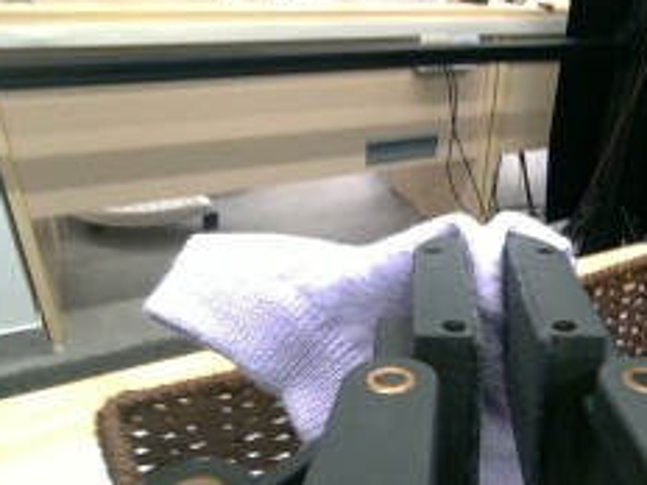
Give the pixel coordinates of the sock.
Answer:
[291,316]

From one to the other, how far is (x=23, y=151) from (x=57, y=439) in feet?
3.452

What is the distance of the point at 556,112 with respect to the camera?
5.199 feet

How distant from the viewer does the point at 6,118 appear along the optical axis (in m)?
1.306

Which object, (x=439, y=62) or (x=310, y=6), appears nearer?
(x=439, y=62)

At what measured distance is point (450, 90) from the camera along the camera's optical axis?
162.1cm

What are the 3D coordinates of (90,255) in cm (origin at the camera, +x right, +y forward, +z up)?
(-67.7, 192.9, -3.9)

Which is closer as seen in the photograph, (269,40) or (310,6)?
(269,40)

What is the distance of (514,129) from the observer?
5.743 feet

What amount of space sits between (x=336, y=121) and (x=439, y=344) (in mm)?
1511

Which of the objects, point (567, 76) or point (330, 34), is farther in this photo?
point (567, 76)

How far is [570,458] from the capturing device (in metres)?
0.077

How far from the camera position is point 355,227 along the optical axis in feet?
6.747

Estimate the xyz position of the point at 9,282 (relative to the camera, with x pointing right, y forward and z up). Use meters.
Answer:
(-0.671, 1.440, -0.089)

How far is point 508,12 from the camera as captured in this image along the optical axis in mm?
1513

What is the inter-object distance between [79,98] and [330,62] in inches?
21.34

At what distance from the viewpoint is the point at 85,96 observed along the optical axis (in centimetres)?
133.9

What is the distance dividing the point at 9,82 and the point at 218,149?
537 mm
